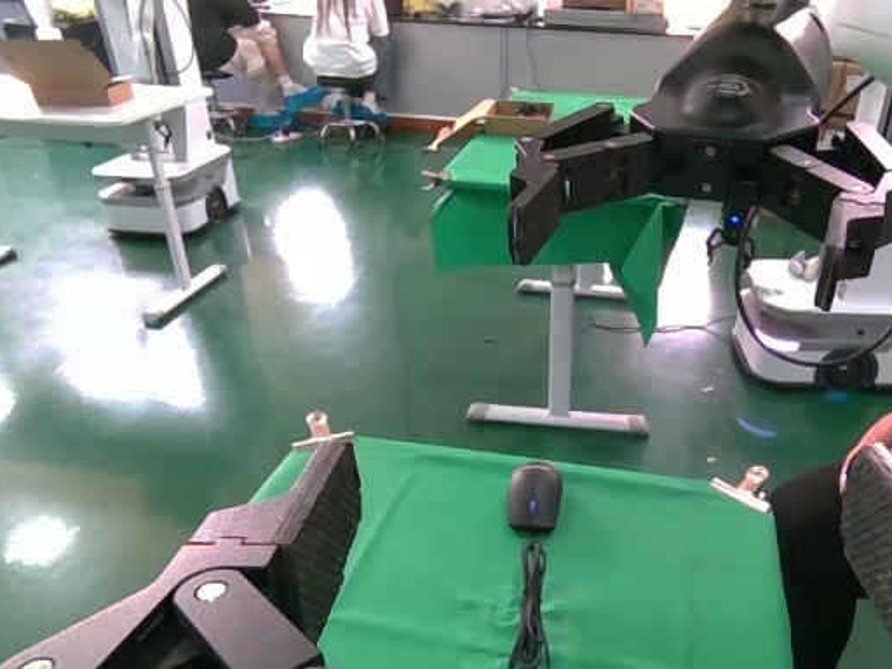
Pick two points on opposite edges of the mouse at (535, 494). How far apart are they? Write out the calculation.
Actual size ≈ 8.3 cm
Edges: (532, 534), (538, 463)
Apparent size = √((538 - 532)² + (534 - 463)²) = 71 px
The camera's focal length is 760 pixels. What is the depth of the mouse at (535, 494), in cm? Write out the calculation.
Distance = focal length · actual size / apparent size = 760 · 8.3 / 71 = 88.8 cm
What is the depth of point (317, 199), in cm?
379.3
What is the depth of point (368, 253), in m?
3.24
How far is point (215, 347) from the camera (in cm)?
250.2
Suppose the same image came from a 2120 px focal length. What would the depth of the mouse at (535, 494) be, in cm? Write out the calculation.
Distance = focal length · actual size / apparent size = 2120 · 8.3 / 71 = 247.8 cm
